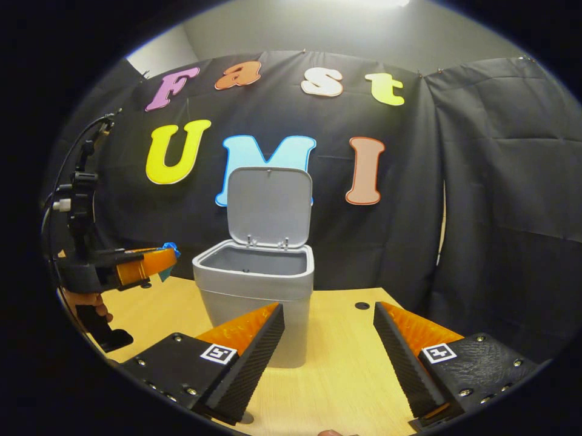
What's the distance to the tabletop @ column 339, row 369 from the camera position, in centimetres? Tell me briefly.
Roughly 27.4 cm from the viewpoint.
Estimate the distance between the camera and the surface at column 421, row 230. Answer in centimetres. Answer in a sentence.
I'd estimate 67.8 cm.
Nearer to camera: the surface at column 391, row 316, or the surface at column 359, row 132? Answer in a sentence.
The surface at column 391, row 316 is closer.
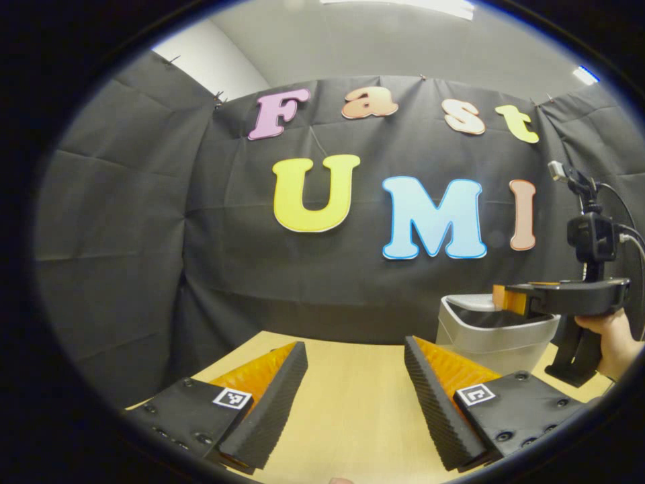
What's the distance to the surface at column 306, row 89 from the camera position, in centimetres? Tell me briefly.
Roughly 64.9 cm from the viewpoint.
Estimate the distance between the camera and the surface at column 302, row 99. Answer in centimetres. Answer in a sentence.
I'd estimate 65.6 cm.
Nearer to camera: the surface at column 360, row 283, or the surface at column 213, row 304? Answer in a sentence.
The surface at column 360, row 283 is closer.
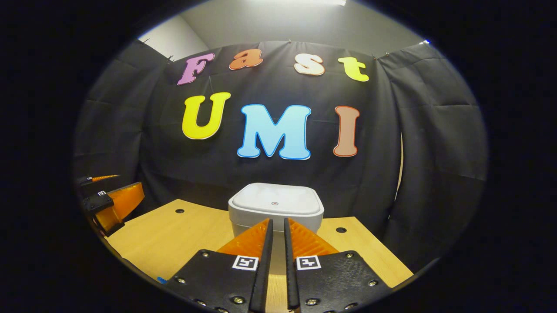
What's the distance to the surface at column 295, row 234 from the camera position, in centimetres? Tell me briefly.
Roughly 10.7 cm from the viewpoint.
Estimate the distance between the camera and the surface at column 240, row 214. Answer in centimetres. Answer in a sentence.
I'd estimate 24.3 cm.
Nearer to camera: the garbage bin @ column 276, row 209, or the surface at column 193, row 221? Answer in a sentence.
The garbage bin @ column 276, row 209 is closer.
